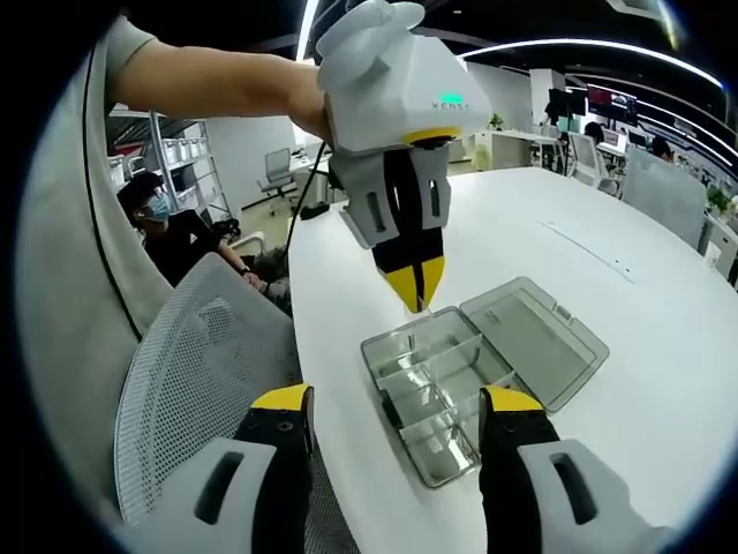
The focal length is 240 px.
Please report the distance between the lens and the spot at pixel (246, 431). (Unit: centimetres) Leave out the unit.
6.5

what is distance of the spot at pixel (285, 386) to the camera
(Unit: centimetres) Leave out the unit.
26.9

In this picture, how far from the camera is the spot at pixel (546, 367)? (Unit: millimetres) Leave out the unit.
197

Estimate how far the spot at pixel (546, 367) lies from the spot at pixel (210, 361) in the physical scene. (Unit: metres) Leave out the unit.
0.344

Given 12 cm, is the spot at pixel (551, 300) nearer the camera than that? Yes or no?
no

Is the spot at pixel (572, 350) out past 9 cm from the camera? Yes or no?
yes

